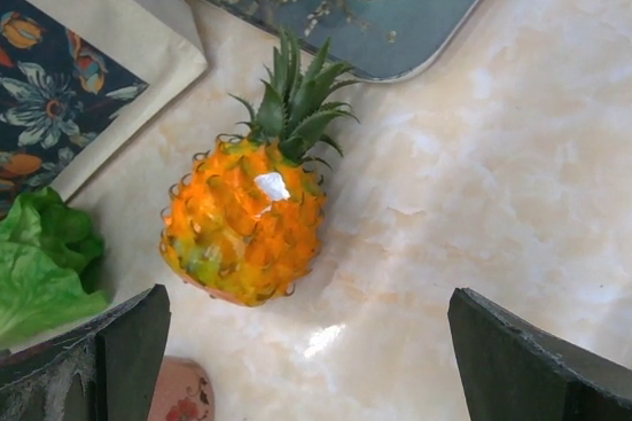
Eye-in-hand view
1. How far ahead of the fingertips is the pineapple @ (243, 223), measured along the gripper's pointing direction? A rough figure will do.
Estimated 11 cm.
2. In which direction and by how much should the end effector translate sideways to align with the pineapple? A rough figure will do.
Probably 4 cm to the left.
